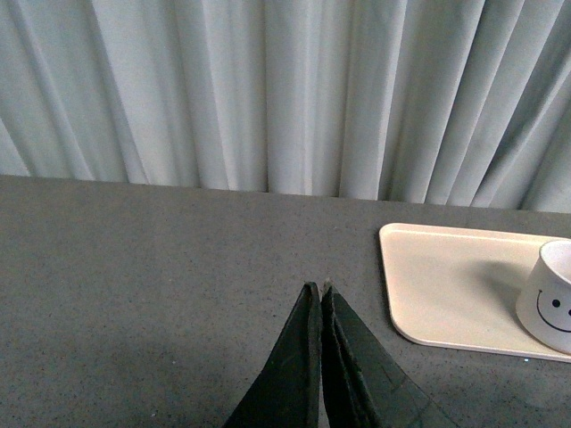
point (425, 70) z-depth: 50.9 cm
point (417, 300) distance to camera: 42.0 cm
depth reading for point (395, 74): 51.9 cm
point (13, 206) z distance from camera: 60.7 cm
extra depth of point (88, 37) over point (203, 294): 11.2 cm
